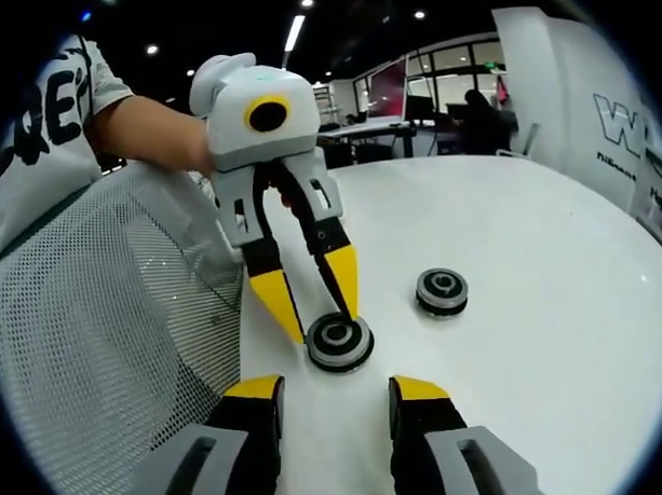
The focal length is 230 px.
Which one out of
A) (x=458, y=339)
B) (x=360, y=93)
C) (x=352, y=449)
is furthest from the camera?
(x=360, y=93)

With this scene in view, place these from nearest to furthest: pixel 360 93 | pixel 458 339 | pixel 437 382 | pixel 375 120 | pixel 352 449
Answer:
1. pixel 352 449
2. pixel 437 382
3. pixel 458 339
4. pixel 375 120
5. pixel 360 93

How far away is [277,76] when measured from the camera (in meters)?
0.111

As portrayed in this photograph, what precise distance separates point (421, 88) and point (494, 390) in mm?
4759

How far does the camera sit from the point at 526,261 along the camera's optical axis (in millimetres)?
186

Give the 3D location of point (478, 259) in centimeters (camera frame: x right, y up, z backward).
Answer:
(15.4, -1.0, -20.3)

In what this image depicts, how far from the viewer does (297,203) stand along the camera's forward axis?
6.38 inches

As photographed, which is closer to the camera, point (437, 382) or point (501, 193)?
point (437, 382)

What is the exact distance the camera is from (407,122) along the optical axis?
0.586 meters

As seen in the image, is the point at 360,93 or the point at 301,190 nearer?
the point at 301,190

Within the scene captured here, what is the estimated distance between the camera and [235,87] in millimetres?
101

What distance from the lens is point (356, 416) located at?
0.104 m

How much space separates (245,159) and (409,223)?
0.713 ft

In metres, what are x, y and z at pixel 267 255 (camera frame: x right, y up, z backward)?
(-0.038, -0.004, -0.131)

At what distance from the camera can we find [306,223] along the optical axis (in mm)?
155

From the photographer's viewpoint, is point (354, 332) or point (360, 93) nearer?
point (354, 332)

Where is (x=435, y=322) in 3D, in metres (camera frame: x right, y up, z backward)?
(0.078, -0.055, -0.151)

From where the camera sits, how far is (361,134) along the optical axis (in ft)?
2.138

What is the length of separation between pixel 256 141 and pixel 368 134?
633 millimetres

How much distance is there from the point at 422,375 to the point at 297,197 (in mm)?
147

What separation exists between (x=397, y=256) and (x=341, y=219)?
116 millimetres

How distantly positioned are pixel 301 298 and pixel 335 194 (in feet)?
0.313

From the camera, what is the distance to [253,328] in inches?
6.84
